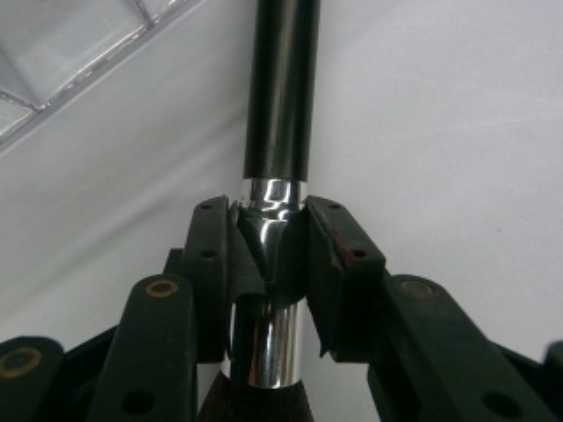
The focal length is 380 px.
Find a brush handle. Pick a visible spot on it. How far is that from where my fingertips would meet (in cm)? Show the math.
Where the fingertips would meet: pixel (261, 236), depth: about 11.4 cm
Brush handle: pixel (282, 92), depth: about 7.8 cm
Ahead = object depth - fingertip depth = 7.8 - 11.4 = -3.6 cm
Right of the fingertips: about 0.1 cm
Down from the fingertips: about -3.2 cm
Total distance = sqrt(ahead^2 + right^2 + down^2) = sqrt((-3.6)^2 + 0.1^2 + (-3.2)^2) = 4.8 cm
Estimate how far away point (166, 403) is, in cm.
4.8
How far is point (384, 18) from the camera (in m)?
0.109
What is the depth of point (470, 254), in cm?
10.9
